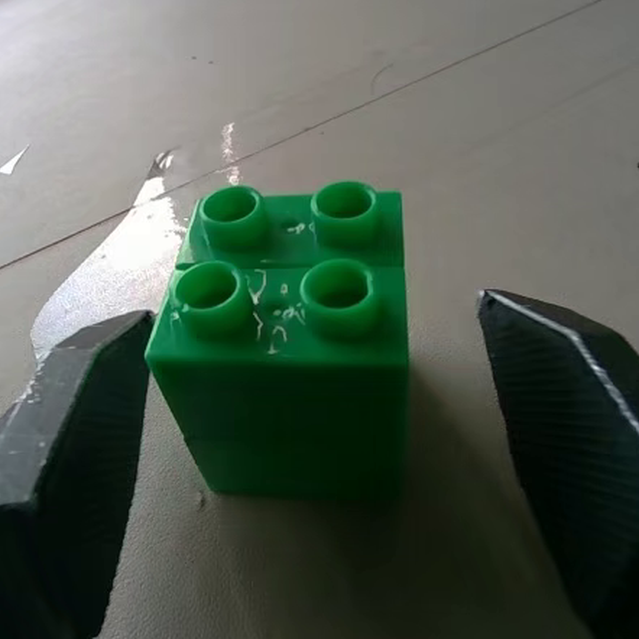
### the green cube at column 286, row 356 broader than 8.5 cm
no

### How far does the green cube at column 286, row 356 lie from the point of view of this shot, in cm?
7.4 cm

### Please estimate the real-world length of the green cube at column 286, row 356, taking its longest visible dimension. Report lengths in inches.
2.0 in

